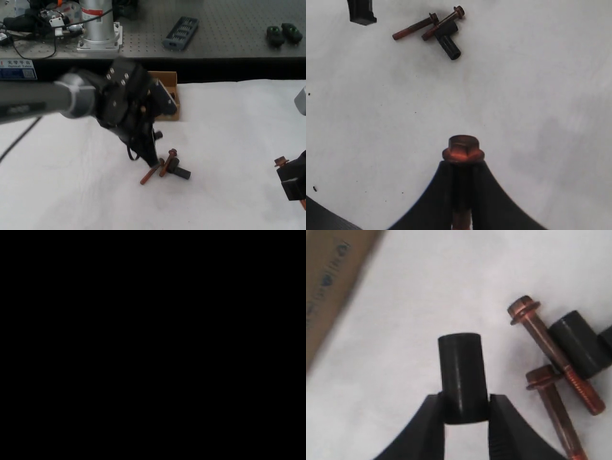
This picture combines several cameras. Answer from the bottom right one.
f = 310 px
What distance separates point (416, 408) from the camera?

Approx. 20.4cm.

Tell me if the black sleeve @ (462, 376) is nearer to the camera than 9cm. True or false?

False.

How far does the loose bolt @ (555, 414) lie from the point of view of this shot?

Approx. 17.0cm.

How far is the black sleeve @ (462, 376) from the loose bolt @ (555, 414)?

Approx. 8.1cm.

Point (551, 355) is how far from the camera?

Approx. 17.0cm.

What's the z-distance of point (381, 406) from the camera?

Approx. 21.1cm.

